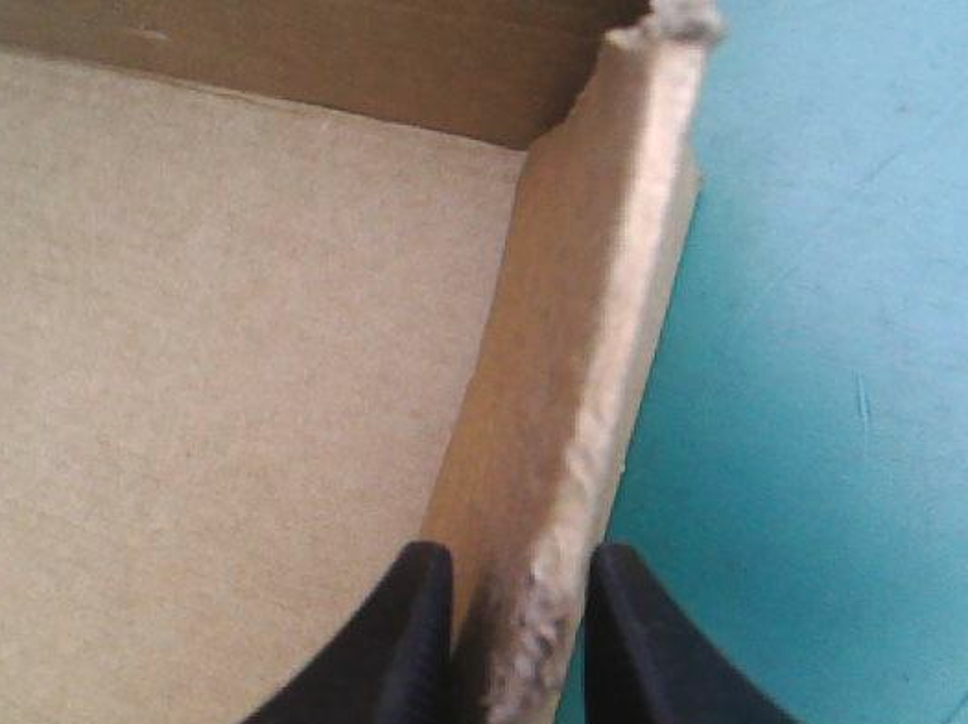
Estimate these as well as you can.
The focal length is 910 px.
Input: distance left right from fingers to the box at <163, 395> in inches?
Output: left by 3.2
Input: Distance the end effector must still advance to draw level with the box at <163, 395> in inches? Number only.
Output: 3.6
